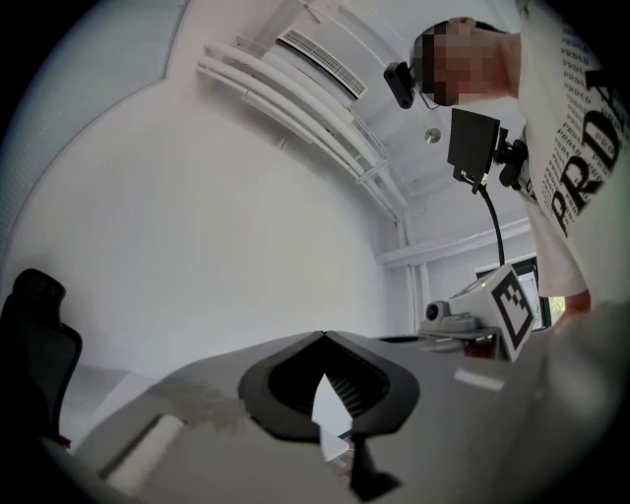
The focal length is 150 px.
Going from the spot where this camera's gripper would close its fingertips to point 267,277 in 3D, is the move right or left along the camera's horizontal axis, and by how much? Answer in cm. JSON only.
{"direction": "left", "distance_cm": 30.8}

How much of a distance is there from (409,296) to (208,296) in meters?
1.843

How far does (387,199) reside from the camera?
165.0 centimetres

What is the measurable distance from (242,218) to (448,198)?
7.684ft

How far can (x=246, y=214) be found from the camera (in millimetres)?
876

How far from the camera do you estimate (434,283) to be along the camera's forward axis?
1414 mm

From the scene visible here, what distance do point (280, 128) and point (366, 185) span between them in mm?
1136

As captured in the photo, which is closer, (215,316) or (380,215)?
(215,316)

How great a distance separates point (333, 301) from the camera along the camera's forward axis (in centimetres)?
114.0

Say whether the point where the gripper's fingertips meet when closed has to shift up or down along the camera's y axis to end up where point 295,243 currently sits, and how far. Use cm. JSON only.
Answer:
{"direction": "up", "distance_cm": 11.9}

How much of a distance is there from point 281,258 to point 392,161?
1.714 m

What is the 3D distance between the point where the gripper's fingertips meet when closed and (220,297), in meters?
0.781

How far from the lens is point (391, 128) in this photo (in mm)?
1358

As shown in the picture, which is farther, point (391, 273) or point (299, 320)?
point (391, 273)

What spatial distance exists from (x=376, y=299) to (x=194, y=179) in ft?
6.209

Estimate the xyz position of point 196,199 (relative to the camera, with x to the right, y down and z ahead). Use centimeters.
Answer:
(-69.4, -30.8, 69.1)

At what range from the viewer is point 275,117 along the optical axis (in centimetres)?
104.8

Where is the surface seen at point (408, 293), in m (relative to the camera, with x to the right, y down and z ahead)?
(1.047, 0.475, 1.523)

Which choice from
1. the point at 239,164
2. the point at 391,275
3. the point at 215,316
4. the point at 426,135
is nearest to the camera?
the point at 215,316

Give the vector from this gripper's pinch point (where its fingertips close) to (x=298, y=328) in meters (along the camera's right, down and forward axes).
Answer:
(-0.127, 0.441, 0.794)

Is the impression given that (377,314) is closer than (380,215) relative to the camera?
Yes

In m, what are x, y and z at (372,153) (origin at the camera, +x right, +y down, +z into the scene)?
(0.555, -0.998, 1.272)

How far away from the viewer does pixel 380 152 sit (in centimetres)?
145.5

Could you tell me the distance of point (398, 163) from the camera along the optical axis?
1720 millimetres

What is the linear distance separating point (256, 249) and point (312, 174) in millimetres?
983

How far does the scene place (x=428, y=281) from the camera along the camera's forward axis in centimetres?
142.8

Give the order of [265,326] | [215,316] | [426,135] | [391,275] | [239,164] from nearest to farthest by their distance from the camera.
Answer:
[215,316]
[265,326]
[239,164]
[426,135]
[391,275]
